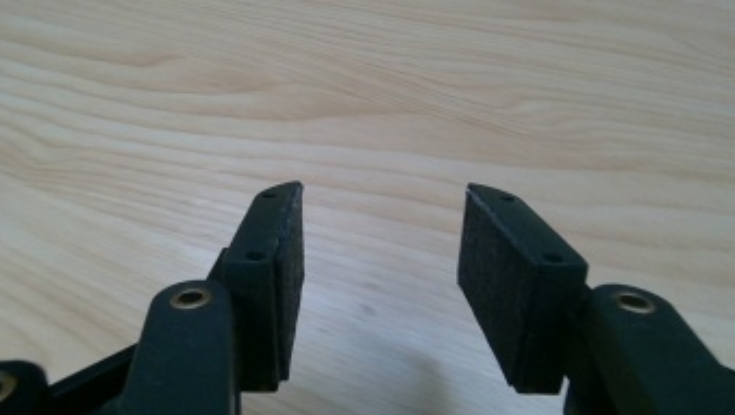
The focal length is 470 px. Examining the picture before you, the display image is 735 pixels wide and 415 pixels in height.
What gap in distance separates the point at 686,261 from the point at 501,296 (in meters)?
0.100

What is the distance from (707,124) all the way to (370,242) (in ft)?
0.473

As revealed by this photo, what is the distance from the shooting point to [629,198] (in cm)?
16.4

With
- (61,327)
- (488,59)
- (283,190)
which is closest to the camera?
(283,190)

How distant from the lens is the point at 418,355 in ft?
0.413

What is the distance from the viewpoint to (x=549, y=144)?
179mm

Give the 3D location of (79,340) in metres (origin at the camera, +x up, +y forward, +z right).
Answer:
(-0.036, 0.124, -0.078)

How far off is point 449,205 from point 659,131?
94 millimetres

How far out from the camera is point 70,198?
0.154 m

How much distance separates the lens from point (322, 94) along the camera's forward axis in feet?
0.630

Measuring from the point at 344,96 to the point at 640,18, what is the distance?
0.517 ft

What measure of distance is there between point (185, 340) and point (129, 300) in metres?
0.086

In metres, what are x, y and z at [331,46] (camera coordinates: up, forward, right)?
(0.073, 0.214, -0.016)

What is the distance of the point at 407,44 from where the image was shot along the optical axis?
0.709ft

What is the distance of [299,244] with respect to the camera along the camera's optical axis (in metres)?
0.100

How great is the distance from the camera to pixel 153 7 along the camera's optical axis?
0.232 m

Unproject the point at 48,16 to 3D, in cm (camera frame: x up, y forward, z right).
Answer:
(9.5, 22.6, -15.8)

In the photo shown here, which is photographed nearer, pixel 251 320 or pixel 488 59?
pixel 251 320

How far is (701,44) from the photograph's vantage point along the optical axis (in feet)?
0.735

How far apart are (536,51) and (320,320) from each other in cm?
16.1

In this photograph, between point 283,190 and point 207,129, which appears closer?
point 283,190

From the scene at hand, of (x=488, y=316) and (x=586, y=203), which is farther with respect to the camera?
(x=586, y=203)

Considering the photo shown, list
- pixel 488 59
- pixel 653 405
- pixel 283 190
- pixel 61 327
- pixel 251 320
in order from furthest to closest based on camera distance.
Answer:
pixel 488 59 > pixel 61 327 > pixel 283 190 > pixel 251 320 > pixel 653 405
